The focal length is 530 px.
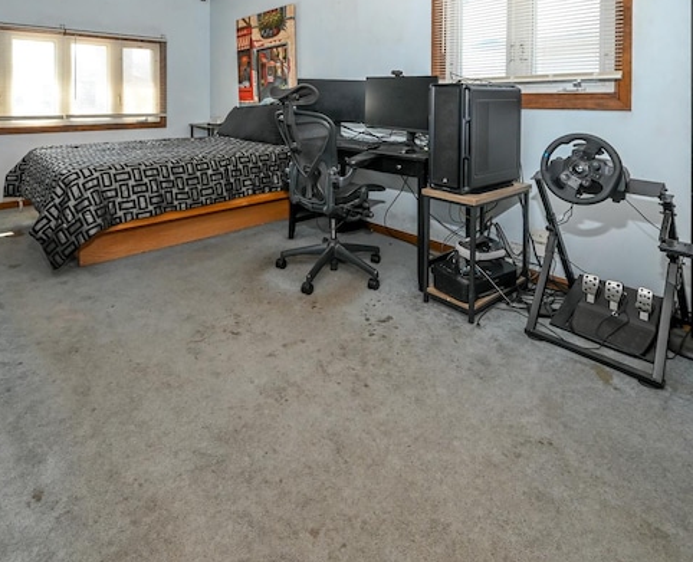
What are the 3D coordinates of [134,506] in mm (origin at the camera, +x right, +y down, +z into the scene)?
(-598, 636, 1439)

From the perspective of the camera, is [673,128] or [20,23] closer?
[673,128]

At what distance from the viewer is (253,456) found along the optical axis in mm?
1695

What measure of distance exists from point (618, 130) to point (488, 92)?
0.75m

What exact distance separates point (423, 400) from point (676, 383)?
106 centimetres

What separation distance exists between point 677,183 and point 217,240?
305 cm

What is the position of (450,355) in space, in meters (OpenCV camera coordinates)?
(0.47, 0.34, 2.45)

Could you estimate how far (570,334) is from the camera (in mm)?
2679

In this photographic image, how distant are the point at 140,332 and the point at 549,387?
1.89 meters

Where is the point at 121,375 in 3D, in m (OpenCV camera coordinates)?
(-0.95, 0.40, 2.17)

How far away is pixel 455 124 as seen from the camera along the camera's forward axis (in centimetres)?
276

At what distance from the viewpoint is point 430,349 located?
2.50 meters

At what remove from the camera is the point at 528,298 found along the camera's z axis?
3144 mm

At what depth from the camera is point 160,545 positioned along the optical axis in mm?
1314

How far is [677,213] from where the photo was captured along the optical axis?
281 cm

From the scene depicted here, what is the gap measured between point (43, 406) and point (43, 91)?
4559 mm

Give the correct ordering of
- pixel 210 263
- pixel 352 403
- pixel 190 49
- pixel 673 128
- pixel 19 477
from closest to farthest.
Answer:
pixel 19 477, pixel 352 403, pixel 673 128, pixel 210 263, pixel 190 49

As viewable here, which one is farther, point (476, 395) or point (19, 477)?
point (476, 395)

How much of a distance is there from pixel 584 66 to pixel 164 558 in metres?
3.16

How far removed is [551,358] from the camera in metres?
2.45

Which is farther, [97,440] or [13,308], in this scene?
[13,308]

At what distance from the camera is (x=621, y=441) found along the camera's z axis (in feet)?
6.09

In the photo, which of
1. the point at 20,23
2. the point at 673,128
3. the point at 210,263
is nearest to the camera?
the point at 673,128
